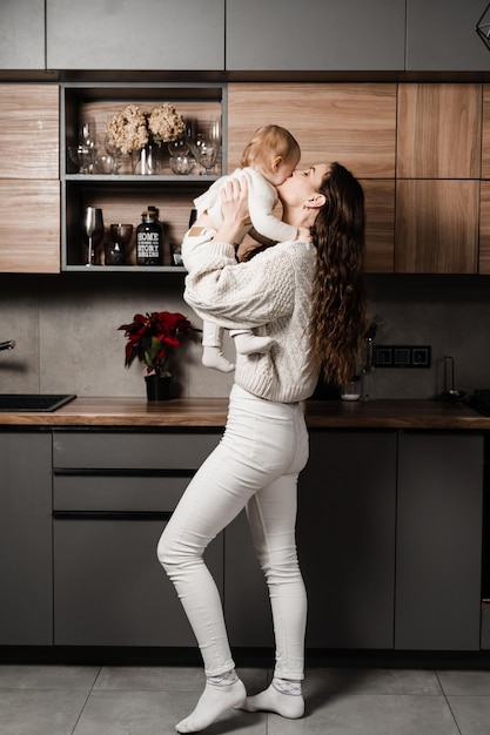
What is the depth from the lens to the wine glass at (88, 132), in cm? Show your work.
Edges: (89, 119), (89, 148)
Real size across the line of sight ≈ 11.2 cm
Size in the image = 148 - 119 = 29 px
Focal length ≈ 830 px
Distance from the camera = focal length × real size / size in the image = 830 × 11.2 / 29 = 320.6 cm
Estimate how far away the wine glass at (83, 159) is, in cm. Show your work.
Edges: (81, 144), (81, 174)
Real size across the line of sight ≈ 11.3 cm
Size in the image = 174 - 144 = 30 px
Distance from the camera = focal length × real size / size in the image = 830 × 11.3 / 30 = 312.6 cm
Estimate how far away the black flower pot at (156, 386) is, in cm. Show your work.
Edges: (156, 374), (156, 401)
Real size across the line of sight ≈ 10.9 cm
Size in the image = 401 - 374 = 27 px
Distance from the camera = focal length × real size / size in the image = 830 × 10.9 / 27 = 335.1 cm
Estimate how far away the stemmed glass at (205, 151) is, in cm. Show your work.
Edges: (205, 134), (205, 173)
Real size across the line of sight ≈ 14.8 cm
Size in the image = 173 - 134 = 39 px
Distance from the camera = focal length × real size / size in the image = 830 × 14.8 / 39 = 315.0 cm
